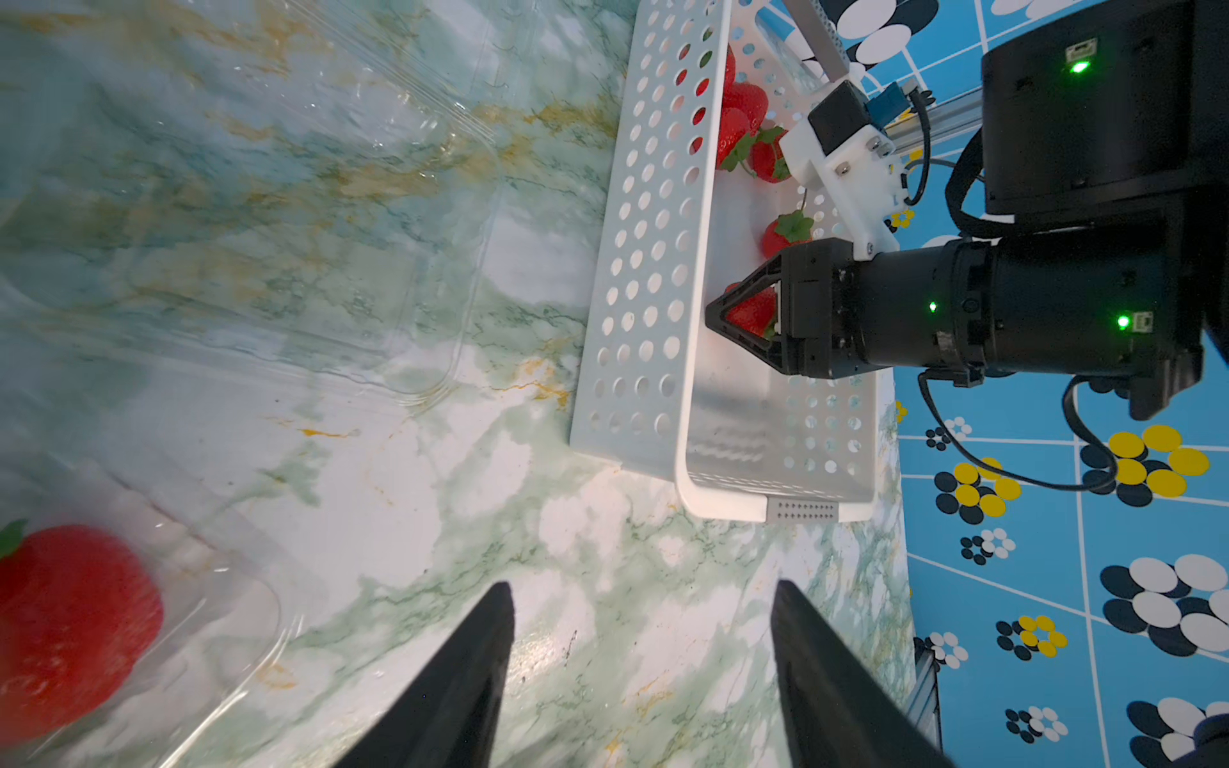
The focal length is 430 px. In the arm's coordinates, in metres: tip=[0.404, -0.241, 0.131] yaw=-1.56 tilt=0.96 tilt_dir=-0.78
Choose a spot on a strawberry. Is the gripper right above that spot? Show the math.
Strawberry: pixel (787, 230)
Going straight down, the gripper lands at: (435, 526)
Error right in the picture ≈ 0.237 m
Error up in the picture ≈ 0.176 m
Picture right, in the arm's axes = (cos(yaw), sin(yaw)) = (cos(-1.56), sin(-1.56)) = (0.011, -1.000)
Picture up, in the arm's axes = (-sin(yaw), cos(yaw)) = (1.000, 0.011)
Move = error right × picture right + error up × picture up = 0.237 × (0.011, -1.000) + 0.176 × (1.000, 0.011) = (0.179, -0.235) m
Target = tip + move = (0.404, -0.241) + (0.179, -0.235) = (0.583, -0.476) m
Distance to move = √(0.179² + (-0.235)²) = 0.295 m
Lined up (within 0.02 m)? 0.295 ≥ 0.02, so no
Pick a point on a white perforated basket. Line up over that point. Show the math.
White perforated basket: pixel (762, 441)
Going straight down, the gripper lands at: (435, 526)
Error right in the picture ≈ 0.250 m
Error up in the picture ≈ 0.025 m
Picture right, in the arm's axes = (cos(yaw), sin(yaw)) = (cos(-1.56), sin(-1.56)) = (0.011, -1.000)
Picture up, in the arm's axes = (-sin(yaw), cos(yaw)) = (1.000, 0.011)
Move = error right × picture right + error up × picture up = 0.250 × (0.011, -1.000) + 0.025 × (1.000, 0.011) = (0.028, -0.250) m
Target = tip + move = (0.404, -0.241) + (0.028, -0.250) = (0.432, -0.491) m
Distance to move = √(0.028² + (-0.250)²) = 0.252 m
Already lined up (within 0.02 m)? 0.252 ≥ 0.02, so no
